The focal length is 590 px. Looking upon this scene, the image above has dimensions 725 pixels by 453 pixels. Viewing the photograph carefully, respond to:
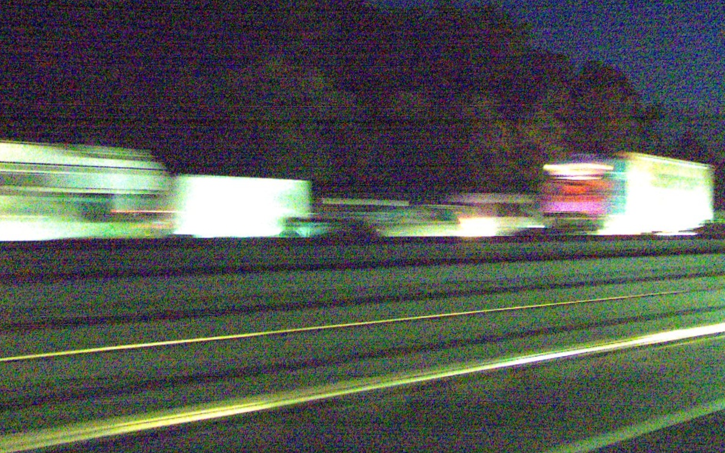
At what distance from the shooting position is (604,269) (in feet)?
15.6

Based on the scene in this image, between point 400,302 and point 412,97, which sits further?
point 412,97

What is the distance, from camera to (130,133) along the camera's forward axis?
5089 cm

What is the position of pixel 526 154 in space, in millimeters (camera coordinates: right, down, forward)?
(20802, -8953, 76981)

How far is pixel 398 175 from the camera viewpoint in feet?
224

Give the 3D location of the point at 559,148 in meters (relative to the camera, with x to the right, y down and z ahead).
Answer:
(24.83, -9.62, 76.68)

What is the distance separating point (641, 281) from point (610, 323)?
573 millimetres

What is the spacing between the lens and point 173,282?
2735 mm

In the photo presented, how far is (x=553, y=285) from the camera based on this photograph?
175 inches

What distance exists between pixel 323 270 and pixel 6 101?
66.1 metres

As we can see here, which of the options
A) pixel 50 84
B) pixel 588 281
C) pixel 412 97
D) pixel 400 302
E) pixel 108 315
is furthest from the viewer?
pixel 412 97

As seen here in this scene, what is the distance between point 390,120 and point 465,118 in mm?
9649

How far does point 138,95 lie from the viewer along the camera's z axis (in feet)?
189

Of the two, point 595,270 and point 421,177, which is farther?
point 421,177

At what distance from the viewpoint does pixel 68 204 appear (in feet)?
43.9

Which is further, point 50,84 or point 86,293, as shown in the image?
point 50,84

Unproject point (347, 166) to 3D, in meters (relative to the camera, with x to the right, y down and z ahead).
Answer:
(-2.01, -7.28, 73.86)

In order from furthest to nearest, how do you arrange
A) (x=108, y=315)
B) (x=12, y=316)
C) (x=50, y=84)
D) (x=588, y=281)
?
(x=50, y=84) > (x=588, y=281) > (x=108, y=315) > (x=12, y=316)

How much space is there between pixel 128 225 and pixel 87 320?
877 cm

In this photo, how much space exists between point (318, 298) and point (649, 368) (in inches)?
143

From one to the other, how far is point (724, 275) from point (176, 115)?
53719 mm

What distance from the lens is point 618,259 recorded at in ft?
15.9

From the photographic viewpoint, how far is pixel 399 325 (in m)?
3.59
